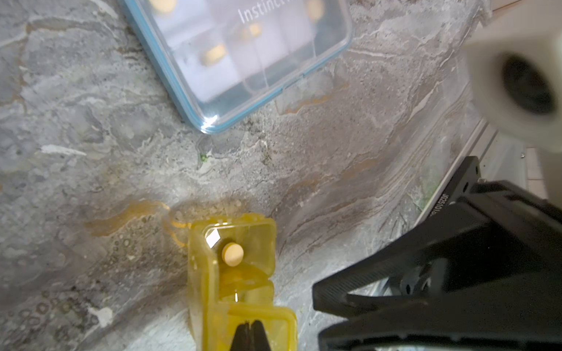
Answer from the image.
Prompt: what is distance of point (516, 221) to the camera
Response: 111 millimeters.

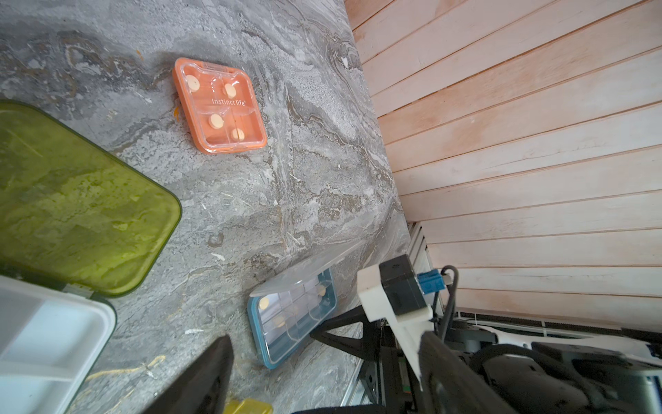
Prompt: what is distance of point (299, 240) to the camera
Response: 273 millimeters.

